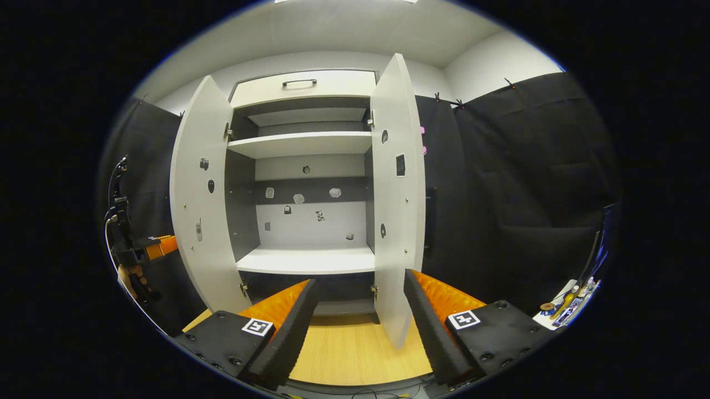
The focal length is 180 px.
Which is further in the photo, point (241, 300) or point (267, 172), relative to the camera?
point (267, 172)

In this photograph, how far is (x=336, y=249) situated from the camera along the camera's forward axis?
0.467 m

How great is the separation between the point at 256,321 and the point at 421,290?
0.345 ft

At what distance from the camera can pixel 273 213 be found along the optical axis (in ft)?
1.598

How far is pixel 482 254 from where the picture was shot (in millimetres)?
584

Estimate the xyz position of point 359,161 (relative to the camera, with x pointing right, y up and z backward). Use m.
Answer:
(0.010, 0.138, -0.498)

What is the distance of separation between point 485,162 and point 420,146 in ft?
1.987

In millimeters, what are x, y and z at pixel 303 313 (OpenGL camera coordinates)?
(-34, -82, -91)

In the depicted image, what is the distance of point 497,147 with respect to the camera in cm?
48.3

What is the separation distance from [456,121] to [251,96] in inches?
30.32

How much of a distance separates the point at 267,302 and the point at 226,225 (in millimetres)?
312

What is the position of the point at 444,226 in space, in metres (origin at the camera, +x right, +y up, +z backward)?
(0.349, -0.104, -0.633)

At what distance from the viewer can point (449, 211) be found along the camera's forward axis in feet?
2.073

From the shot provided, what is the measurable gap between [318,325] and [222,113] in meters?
0.611

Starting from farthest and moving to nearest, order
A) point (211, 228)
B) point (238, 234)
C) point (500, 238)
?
1. point (500, 238)
2. point (238, 234)
3. point (211, 228)

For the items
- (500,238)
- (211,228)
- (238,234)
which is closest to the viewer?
(211,228)

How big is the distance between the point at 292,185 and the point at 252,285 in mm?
342

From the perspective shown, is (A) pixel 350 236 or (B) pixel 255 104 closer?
(B) pixel 255 104

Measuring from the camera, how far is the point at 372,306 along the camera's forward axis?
373mm

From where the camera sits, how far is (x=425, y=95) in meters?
0.859

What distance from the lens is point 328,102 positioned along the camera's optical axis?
327 millimetres

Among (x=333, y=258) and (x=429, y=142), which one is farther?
(x=429, y=142)

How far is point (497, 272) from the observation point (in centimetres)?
49.9
